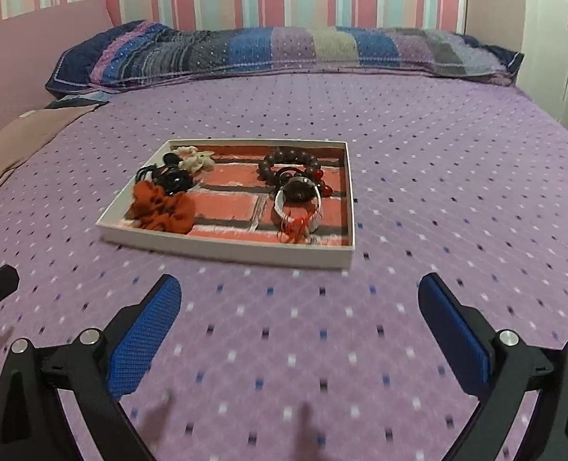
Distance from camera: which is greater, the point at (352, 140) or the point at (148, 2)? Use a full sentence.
Of the point at (352, 140) and the point at (148, 2), the one farther from the camera is the point at (148, 2).
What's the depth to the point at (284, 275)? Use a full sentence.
The point at (284, 275) appears at a camera distance of 31.4 cm.
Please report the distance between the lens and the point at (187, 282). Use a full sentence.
Seen from the camera, the point at (187, 282) lies at a depth of 30.9 cm.
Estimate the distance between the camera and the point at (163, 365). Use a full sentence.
The distance between the camera and the point at (163, 365) comes out to 23.5 cm.
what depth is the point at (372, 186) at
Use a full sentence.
The point at (372, 186) appears at a camera distance of 42.5 cm.
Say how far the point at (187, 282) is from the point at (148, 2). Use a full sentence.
The point at (187, 282) and the point at (148, 2) sit about 185.7 cm from each other.
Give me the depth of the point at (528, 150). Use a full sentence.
The z-distance from the camera to the point at (528, 150) is 49.2 cm.
